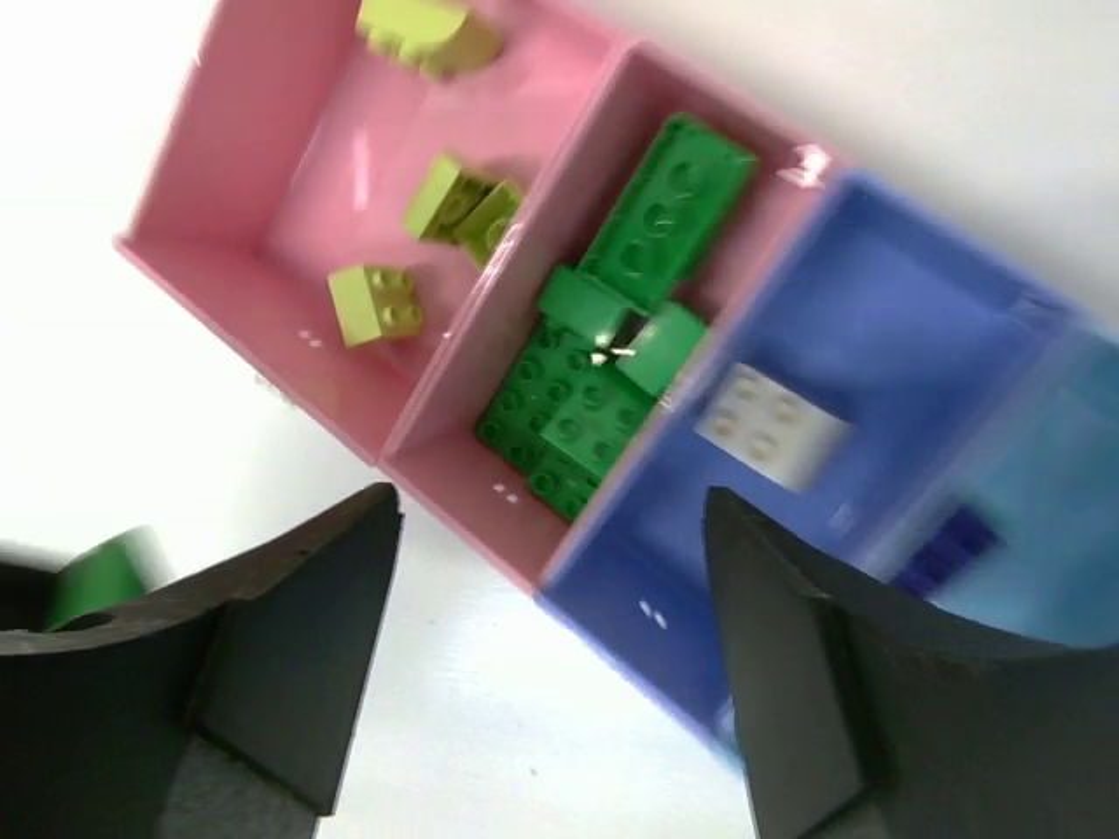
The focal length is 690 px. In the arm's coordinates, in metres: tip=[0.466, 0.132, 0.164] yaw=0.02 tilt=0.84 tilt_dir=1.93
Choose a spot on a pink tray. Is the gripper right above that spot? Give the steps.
Pink tray: at (437, 458)
Going straight down, the gripper lands at: (640, 455)
Offset right in the image ≈ -0.087 m
Offset up in the image ≈ -0.009 m
Image right, in the arm's axes = (cos(yaw), sin(yaw)) = (cos(0.02), sin(0.02)) = (1.000, 0.020)
Image up, in the arm's axes = (-sin(yaw), cos(yaw)) = (-0.020, 1.000)
Move = offset right · image right + offset up · image up = -0.087 · (1.000, 0.020) + (-0.009) · (-0.020, 1.000) = (-0.087, -0.011) m
New position = tip + move = (0.466, 0.132) + (-0.087, -0.011) = (0.379, 0.121) m
Length of the move = √((-0.087)² + (-0.011)²) = 0.088 m
Lined up (within 0.02 m)? 0.088 ≥ 0.02, so no
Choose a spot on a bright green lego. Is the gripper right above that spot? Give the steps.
Bright green lego: at (686, 187)
Going straight down, the gripper lands at: (640, 455)
Offset right in the image ≈ 0.007 m
Offset up in the image ≈ 0.090 m
Image right, in the arm's axes = (cos(yaw), sin(yaw)) = (cos(0.02), sin(0.02)) = (1.000, 0.020)
Image up, in the arm's axes = (-sin(yaw), cos(yaw)) = (-0.020, 1.000)
Move = offset right · image right + offset up · image up = 0.007 · (1.000, 0.020) + 0.090 · (-0.020, 1.000) = (0.005, 0.090) m
New position = tip + move = (0.466, 0.132) + (0.005, 0.090) = (0.471, 0.222) m
Length of the move = √(0.005² + 0.090²) = 0.090 m
Lined up (within 0.02 m)? 0.090 ≥ 0.02, so no
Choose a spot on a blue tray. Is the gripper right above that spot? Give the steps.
Blue tray: at (899, 327)
Going straight down, the gripper lands at: (640, 455)
Offset right in the image ≈ 0.079 m
Offset up in the image ≈ 0.042 m
Image right, in the arm's axes = (cos(yaw), sin(yaw)) = (cos(0.02), sin(0.02)) = (1.000, 0.020)
Image up, in the arm's axes = (-sin(yaw), cos(yaw)) = (-0.020, 1.000)
Move = offset right · image right + offset up · image up = 0.079 · (1.000, 0.020) + 0.042 · (-0.020, 1.000) = (0.078, 0.044) m
New position = tip + move = (0.466, 0.132) + (0.078, 0.044) = (0.544, 0.176) m
Length of the move = √(0.078² + 0.044²) = 0.090 m
Lined up (within 0.02 m)? 0.090 ≥ 0.02, so no
